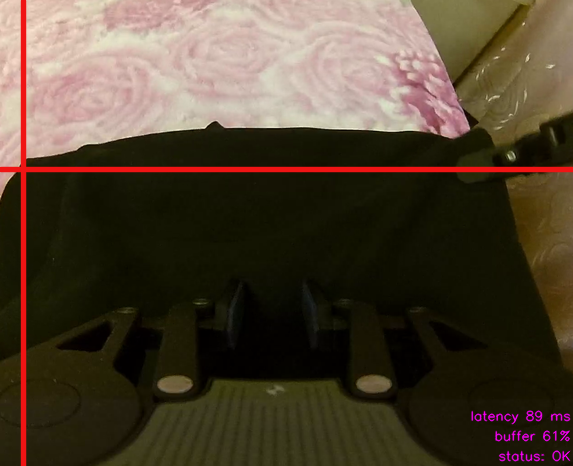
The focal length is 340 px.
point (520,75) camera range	70.0 centimeters
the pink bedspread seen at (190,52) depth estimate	26.2 centimeters
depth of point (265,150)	19.7 centimeters
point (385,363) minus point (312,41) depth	-21.9 centimeters
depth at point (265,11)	30.0 centimeters
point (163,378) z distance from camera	6.5 centimeters
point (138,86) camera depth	24.0 centimeters
